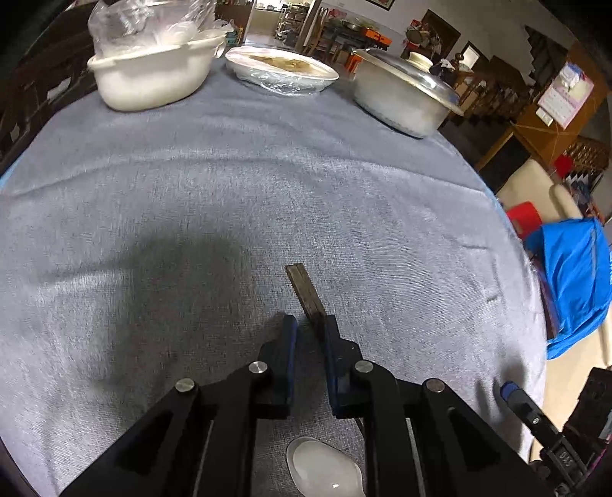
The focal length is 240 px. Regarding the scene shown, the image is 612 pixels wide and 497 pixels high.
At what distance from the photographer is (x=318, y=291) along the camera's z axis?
14.4cm

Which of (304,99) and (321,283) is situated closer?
(321,283)

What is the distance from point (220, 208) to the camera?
15.1 centimetres

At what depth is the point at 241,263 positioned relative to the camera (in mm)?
137

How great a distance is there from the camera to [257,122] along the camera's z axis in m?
0.22

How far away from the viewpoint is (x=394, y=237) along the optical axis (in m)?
0.19

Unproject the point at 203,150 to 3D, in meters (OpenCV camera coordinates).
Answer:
(-0.088, -0.096, 0.173)

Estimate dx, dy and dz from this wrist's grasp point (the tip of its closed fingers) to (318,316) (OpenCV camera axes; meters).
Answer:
(0.008, -0.003, 0.006)

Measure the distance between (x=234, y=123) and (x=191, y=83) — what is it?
9.6cm

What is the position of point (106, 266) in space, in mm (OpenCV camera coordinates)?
(-123, 2, 106)

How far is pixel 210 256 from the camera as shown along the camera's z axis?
0.13m

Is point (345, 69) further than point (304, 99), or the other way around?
point (345, 69)

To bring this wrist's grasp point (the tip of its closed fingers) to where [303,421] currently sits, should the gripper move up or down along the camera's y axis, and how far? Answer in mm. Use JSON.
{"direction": "down", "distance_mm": 50}

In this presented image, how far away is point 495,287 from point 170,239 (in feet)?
1.09

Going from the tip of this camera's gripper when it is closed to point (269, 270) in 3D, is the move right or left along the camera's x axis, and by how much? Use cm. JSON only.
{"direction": "left", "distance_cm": 2.1}

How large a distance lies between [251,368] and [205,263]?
76 mm

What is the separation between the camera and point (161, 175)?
5.86 inches

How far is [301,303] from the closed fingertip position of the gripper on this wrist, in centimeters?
1.3

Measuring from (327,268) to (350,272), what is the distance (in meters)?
0.02

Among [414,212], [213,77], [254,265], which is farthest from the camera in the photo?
[213,77]

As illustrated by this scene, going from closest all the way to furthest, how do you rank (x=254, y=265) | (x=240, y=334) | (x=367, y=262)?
(x=240, y=334) → (x=254, y=265) → (x=367, y=262)

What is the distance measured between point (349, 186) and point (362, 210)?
2.9 cm

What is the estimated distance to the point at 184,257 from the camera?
0.13 meters

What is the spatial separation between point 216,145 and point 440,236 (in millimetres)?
236

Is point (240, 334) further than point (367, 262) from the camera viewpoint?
No

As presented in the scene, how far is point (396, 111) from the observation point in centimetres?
29.0

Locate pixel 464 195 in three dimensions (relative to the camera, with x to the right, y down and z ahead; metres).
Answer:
(0.250, -0.106, 0.298)
